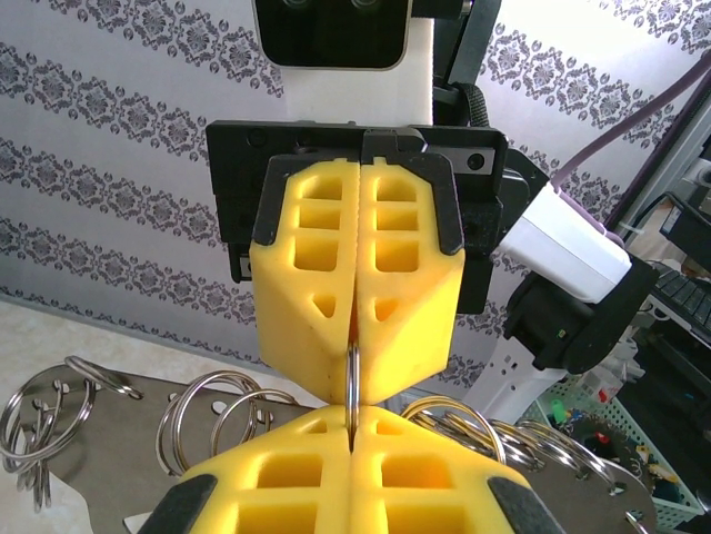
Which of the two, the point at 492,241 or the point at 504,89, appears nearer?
the point at 492,241

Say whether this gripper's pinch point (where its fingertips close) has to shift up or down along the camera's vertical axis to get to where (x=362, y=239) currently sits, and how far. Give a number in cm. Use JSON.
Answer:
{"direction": "up", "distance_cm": 4.2}

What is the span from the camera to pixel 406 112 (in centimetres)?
15.4

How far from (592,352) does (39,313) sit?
0.792 m

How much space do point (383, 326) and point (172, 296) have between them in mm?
767

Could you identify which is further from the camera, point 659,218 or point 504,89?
point 659,218

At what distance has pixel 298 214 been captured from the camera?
11.2 centimetres

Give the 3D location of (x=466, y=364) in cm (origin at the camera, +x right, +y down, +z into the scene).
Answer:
(23.6, 18.7, 87.5)

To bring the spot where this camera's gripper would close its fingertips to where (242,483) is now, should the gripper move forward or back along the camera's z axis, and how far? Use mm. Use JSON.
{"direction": "back", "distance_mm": 31}

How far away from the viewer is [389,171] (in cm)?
12.3

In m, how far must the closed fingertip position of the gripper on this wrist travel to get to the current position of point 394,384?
0.014

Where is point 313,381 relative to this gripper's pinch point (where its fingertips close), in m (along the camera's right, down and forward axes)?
(-0.008, -0.010, 0.004)

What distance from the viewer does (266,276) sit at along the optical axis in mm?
100

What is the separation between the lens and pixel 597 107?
25.91 inches

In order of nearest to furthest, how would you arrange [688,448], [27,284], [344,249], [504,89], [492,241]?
[344,249] → [492,241] → [504,89] → [27,284] → [688,448]

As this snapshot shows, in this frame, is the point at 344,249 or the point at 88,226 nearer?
the point at 344,249

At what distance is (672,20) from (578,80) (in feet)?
0.454

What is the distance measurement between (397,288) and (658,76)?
762mm

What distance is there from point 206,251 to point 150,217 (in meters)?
0.104

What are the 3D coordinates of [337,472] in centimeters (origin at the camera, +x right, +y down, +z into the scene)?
(-0.2, 3.0, 6.6)

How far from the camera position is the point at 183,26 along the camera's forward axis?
0.591 m

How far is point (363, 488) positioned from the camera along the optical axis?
61 mm

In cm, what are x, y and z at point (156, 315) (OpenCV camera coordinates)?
(-35.4, 8.2, 80.2)

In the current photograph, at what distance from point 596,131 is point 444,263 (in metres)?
0.713

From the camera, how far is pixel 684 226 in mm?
762

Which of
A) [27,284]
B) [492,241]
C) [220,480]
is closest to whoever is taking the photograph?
[220,480]

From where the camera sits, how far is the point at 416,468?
7.3cm
